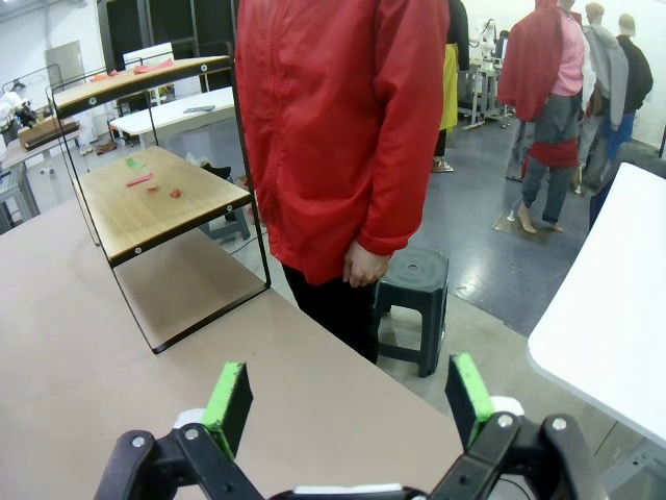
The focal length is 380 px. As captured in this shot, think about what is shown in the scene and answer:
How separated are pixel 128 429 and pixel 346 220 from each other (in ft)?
1.47

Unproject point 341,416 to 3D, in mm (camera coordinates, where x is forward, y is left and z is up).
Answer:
(395, -8, -174)

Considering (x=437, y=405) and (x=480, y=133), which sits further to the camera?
(x=480, y=133)

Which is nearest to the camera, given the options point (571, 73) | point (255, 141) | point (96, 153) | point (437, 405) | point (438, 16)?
point (438, 16)

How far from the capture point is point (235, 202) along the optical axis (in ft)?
1.55

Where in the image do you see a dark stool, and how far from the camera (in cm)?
[410, 286], 122.1 cm

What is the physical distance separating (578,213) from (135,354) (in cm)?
297.3

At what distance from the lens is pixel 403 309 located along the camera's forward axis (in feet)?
5.36

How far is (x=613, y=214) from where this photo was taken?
74.9 centimetres

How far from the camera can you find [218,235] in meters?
2.27

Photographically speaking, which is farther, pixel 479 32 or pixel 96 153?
pixel 96 153

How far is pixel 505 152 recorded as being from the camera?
3.46m

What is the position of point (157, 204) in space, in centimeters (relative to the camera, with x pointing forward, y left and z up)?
(48.2, 24.7, 7.8)

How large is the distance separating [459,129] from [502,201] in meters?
1.93

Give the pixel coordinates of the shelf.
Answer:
[156, 188]

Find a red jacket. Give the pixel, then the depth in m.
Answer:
(343,135), 0.539 m

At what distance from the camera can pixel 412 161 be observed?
0.51 m

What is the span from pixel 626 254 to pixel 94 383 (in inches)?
38.29

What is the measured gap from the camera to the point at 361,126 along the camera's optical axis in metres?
0.54

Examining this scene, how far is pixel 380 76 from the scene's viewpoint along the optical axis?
0.48 m
